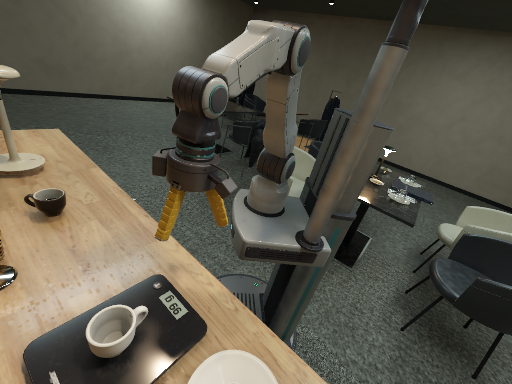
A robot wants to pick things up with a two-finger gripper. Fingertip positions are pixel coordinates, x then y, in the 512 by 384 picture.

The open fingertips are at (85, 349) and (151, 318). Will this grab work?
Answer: Yes

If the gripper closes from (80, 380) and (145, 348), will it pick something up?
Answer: No

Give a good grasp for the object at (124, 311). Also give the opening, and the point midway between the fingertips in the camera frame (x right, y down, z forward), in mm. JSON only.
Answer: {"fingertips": [[84, 345], [151, 317]], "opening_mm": 90, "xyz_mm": [-210, 215, 354]}

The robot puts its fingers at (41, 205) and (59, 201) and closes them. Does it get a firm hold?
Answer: No

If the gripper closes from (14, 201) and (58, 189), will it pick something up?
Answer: No

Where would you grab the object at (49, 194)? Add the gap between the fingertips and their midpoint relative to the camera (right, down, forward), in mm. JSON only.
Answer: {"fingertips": [[27, 211], [70, 197]], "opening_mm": 90, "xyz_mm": [-524, 30, 581]}

